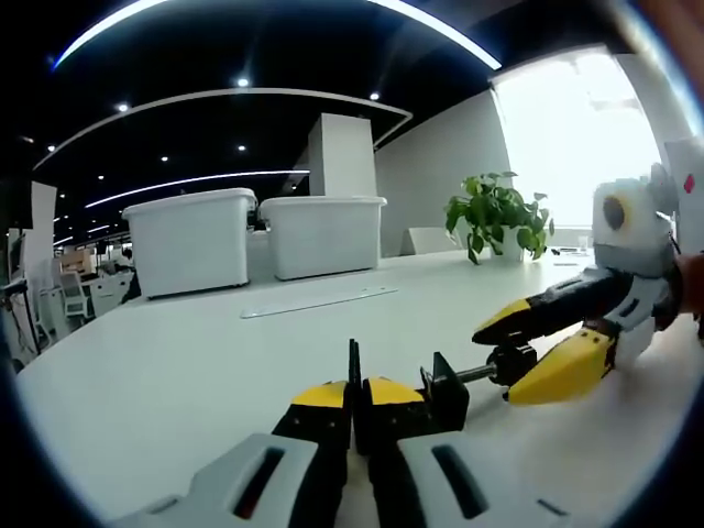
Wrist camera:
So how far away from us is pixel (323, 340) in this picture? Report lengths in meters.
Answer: I'd say 0.247 m.
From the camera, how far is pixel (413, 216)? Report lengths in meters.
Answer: Looks like 3.563 m.
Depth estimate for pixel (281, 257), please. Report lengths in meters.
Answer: It's roughly 0.660 m from the lens.
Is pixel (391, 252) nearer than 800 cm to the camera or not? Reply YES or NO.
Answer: YES
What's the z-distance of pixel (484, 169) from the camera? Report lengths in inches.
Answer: Roughly 87.8 in from the viewpoint.
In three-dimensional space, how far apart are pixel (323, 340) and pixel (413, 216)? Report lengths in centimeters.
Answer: Around 355.0 cm.
